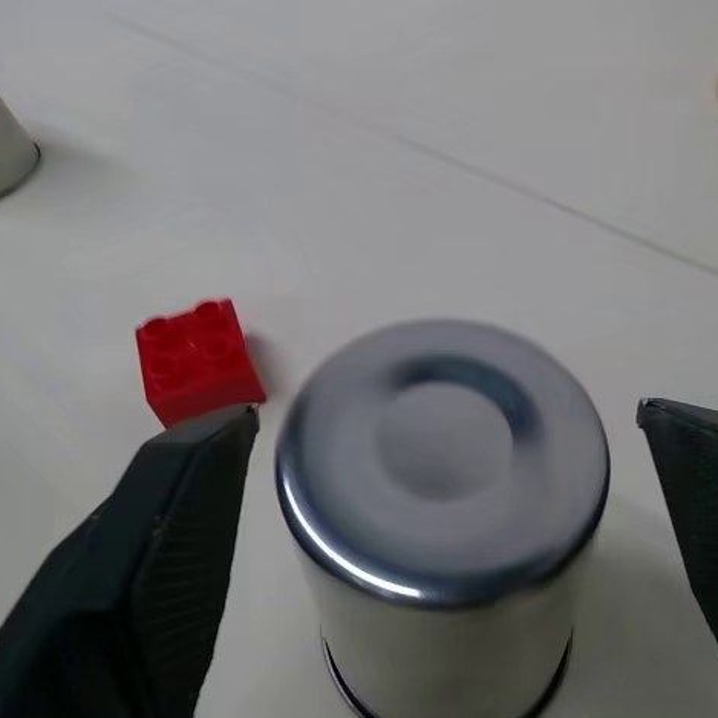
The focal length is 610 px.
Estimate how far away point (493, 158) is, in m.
0.270
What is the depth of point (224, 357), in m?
0.174
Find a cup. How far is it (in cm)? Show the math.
Pixel: (443, 504)
Edge pixels: (288, 527), (597, 527)
Size in the image = 597 - 288 = 309 px
Actual size ~ 4.3 cm
Distance from the camera = focal length * actual size / size in the image = 610 * 4.3 / 309 = 8.5 cm
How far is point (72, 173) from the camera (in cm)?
28.3
